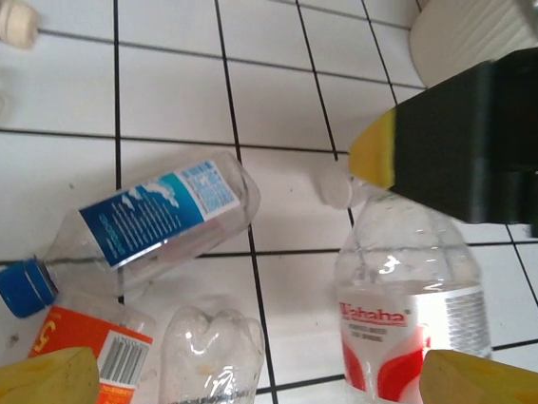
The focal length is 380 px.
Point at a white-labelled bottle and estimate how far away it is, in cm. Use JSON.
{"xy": [406, 275], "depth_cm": 16.2}
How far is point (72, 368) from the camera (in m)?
0.083
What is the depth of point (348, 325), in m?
0.178
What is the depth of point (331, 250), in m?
0.323
